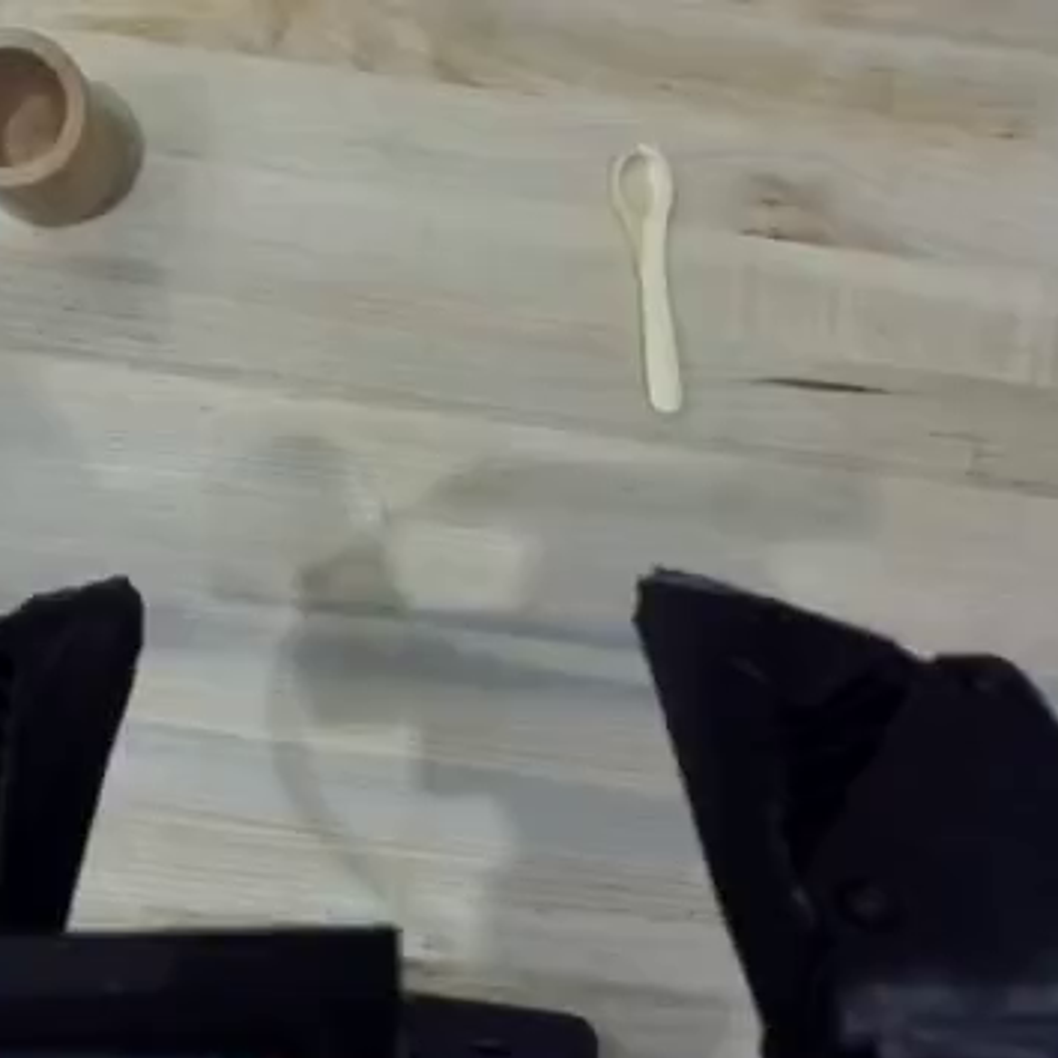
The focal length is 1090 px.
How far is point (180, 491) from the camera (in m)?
0.458
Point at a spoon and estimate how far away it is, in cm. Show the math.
Position in the image: (653, 273)
Edges: (640, 144), (652, 407)
Size in pixels = sqrt((652 - 640)^2 + (407 - 144)^2) = 263 px
Real size ≈ 11.0 cm
Depth = focal length * real size / size in pixels = 1090 * 11.0 / 263 = 45.6 cm
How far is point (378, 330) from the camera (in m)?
0.458
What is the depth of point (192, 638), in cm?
46.0
